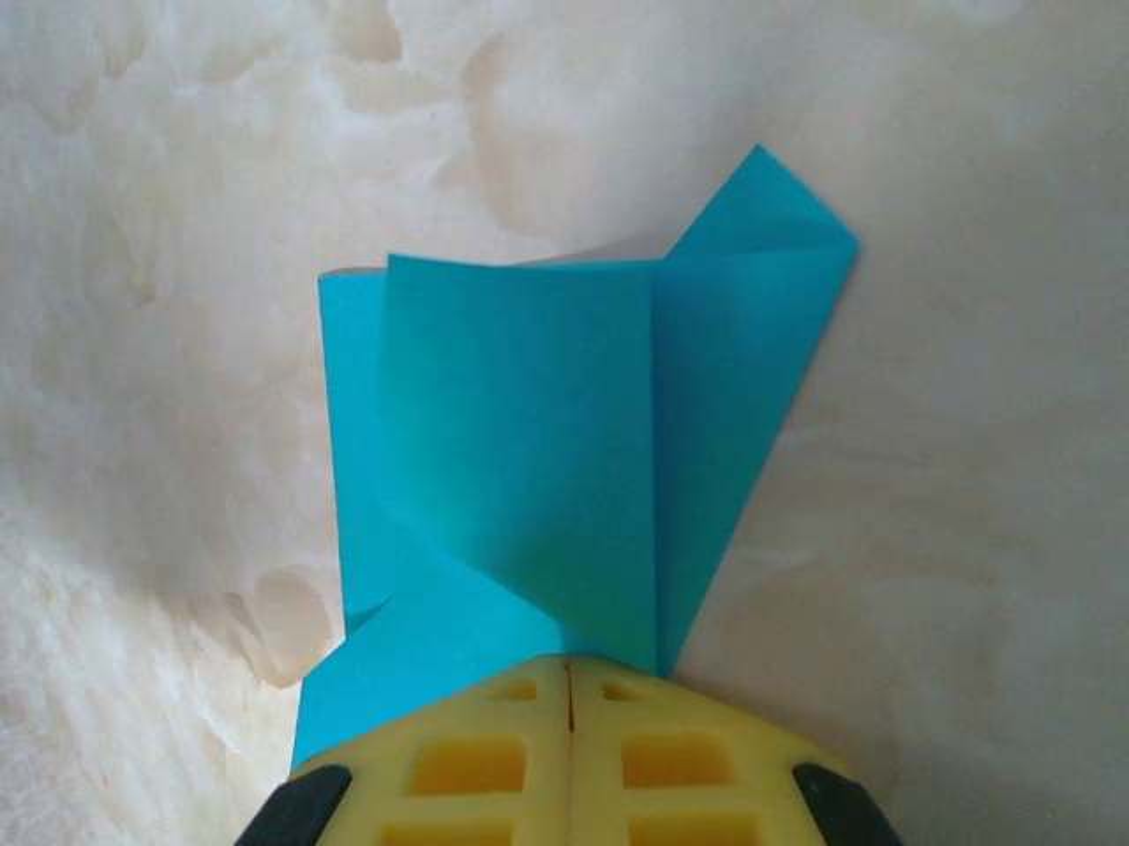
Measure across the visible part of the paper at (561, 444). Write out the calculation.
Physical span ≈ 4.9 cm
Edge pixels: (519, 268), (613, 657)
Apparent span = √((613 - 519)² + (657 - 268)²) = 400 px
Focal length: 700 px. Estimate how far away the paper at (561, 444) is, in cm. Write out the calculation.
Distance = focal length × physical span / apparent span = 700 × 4.9 / 400 = 8.6 cm
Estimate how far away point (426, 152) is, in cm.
9.1
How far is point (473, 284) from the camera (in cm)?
8.7
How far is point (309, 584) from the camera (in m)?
0.130
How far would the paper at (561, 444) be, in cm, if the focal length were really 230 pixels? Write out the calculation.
Distance = focal length × physical span / apparent span = 230 × 4.9 / 400 = 2.8 cm
